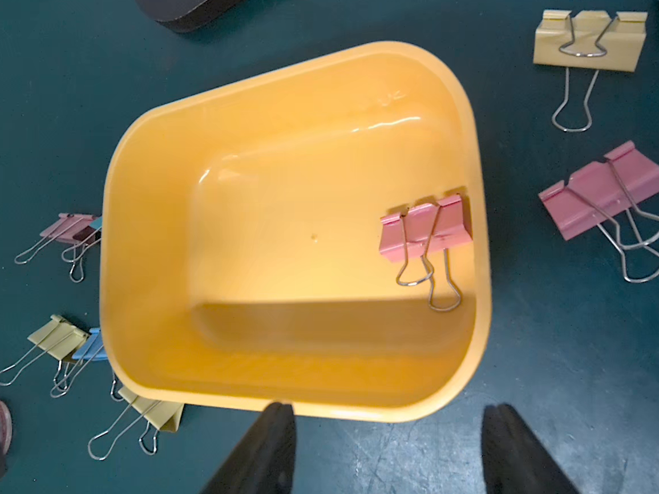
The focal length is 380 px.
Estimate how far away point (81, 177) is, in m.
0.379
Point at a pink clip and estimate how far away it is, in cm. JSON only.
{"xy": [594, 182], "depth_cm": 20.1}
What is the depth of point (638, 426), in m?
0.191
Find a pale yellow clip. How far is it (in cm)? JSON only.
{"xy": [625, 37], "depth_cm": 19.6}
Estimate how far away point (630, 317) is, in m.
0.197
